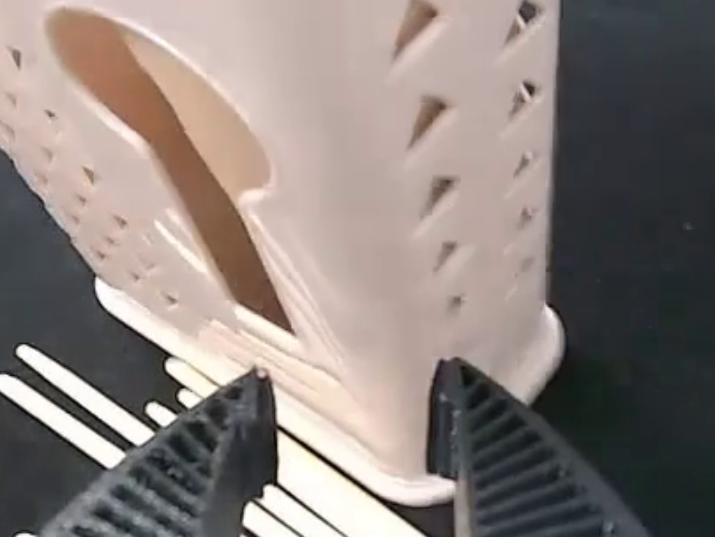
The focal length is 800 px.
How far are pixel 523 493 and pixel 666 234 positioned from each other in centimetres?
15.6

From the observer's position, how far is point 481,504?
0.101 m

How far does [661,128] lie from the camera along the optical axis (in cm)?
26.3

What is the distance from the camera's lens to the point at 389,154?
0.117 metres

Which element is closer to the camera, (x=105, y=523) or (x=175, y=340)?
(x=105, y=523)

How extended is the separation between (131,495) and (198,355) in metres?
0.138

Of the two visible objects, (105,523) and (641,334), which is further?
(641,334)

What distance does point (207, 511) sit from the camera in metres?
0.100

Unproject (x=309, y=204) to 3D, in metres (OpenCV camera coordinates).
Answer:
(-0.007, -0.010, 0.120)

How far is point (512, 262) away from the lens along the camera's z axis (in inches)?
6.58

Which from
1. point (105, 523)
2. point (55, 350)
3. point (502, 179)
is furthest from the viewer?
point (55, 350)

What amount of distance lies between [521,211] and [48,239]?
197 mm

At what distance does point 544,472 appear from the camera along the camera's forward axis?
105 mm

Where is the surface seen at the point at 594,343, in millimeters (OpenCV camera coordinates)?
(64, 20, 219)

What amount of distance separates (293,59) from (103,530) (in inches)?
2.42

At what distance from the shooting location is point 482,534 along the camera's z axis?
9.6 cm

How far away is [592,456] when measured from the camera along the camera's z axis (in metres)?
0.199

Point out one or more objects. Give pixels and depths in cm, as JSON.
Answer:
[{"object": "basket", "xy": [366, 108], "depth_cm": 10.9}, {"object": "loose wooden chopsticks", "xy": [315, 532], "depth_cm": 20.0}]
